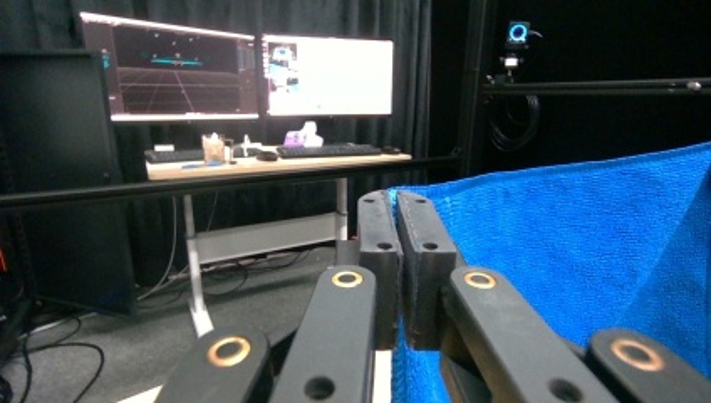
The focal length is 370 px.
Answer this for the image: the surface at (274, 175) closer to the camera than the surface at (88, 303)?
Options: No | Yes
Yes

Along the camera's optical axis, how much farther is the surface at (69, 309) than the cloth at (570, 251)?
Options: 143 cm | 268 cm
143 cm

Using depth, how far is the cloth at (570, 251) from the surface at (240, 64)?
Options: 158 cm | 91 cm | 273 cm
158 cm

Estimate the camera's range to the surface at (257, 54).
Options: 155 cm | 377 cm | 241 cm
155 cm

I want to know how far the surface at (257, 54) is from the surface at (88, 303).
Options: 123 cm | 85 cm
123 cm

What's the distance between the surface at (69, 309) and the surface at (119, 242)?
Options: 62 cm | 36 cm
62 cm

